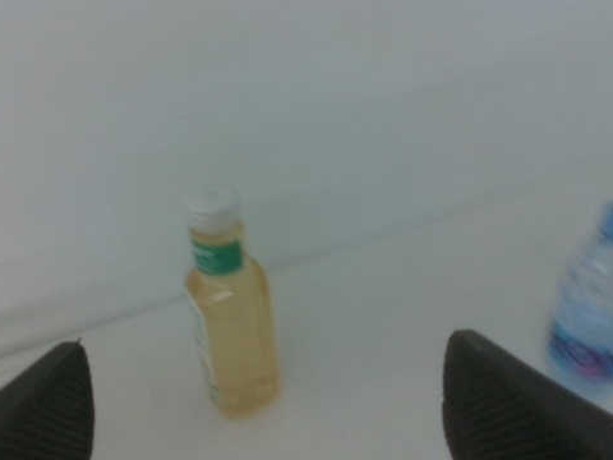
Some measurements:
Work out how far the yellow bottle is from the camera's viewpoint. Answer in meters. 0.435m
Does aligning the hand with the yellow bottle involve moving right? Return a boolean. false
